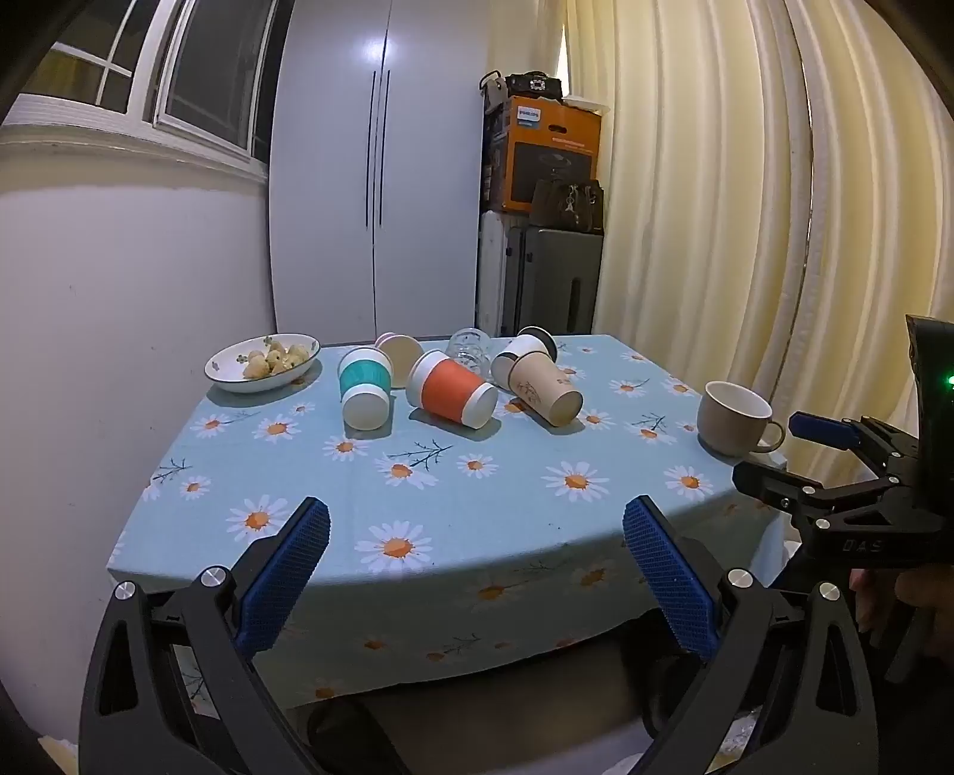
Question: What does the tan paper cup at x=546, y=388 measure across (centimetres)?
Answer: Roughly 5.8 centimetres.

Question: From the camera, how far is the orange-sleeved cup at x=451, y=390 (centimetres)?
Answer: Roughly 41.3 centimetres.

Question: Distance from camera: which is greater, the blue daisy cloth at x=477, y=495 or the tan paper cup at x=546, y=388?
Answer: The tan paper cup is deeper.

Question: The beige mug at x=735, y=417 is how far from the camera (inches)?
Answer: Around 14.0 inches.

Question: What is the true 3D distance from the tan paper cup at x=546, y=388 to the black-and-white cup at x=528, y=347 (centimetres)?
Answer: My estimate is 10.8 centimetres.

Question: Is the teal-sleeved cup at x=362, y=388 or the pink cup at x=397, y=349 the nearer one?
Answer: The teal-sleeved cup.

